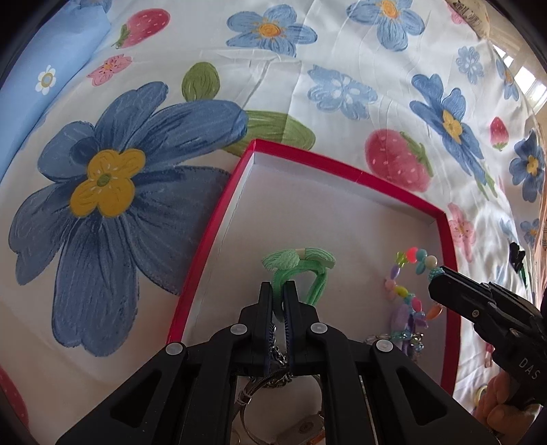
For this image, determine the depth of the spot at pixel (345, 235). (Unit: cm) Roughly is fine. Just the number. 17
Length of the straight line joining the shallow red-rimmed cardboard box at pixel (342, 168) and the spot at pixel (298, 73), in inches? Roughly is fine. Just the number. 7
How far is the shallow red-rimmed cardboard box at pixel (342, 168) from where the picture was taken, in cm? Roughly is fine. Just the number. 17
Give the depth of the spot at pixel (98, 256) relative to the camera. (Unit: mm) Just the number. 115
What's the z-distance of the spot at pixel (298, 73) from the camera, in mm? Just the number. 223
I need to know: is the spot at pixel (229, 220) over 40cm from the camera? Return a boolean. False
